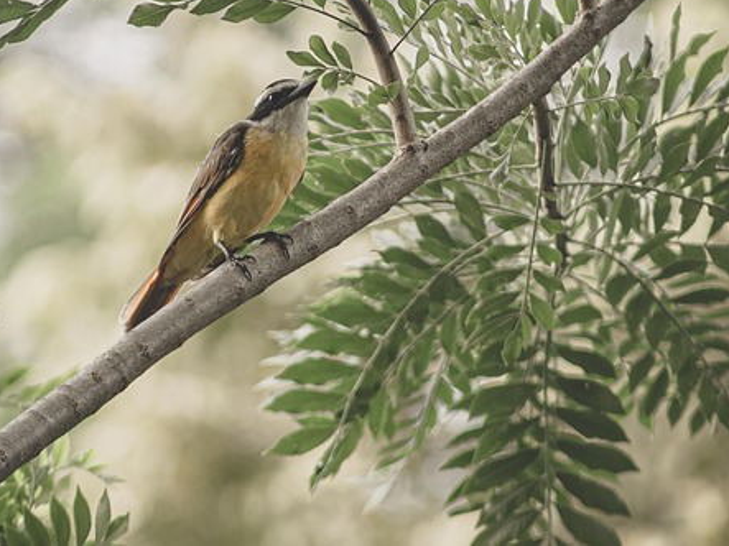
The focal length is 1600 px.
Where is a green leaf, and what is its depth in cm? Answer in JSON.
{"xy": [596, 456], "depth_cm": 98.7}
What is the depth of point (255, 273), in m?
0.821
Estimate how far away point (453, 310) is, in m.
1.005
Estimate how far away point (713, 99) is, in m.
1.007
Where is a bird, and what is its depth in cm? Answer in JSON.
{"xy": [234, 194], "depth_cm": 108.3}
